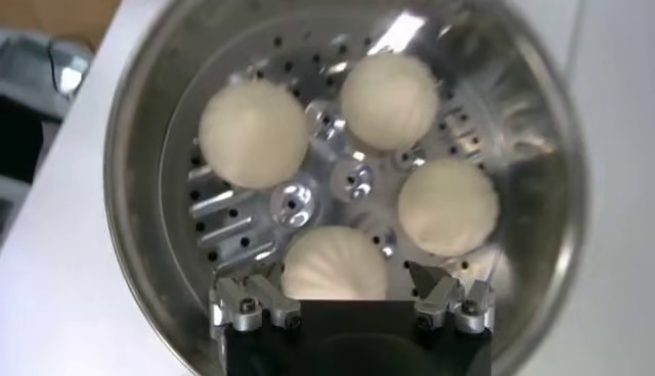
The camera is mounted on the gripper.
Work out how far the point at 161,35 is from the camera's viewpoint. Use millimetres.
185
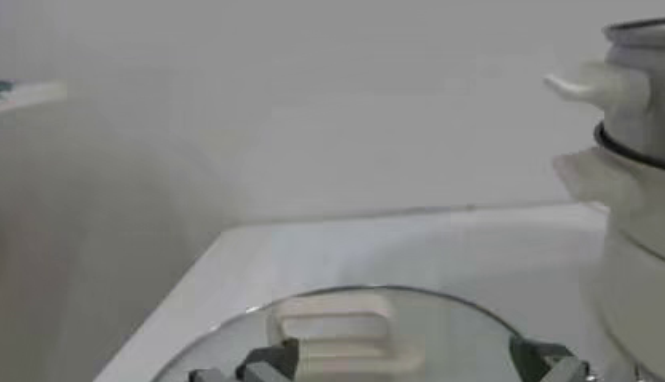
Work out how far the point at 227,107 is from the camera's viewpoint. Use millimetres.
669
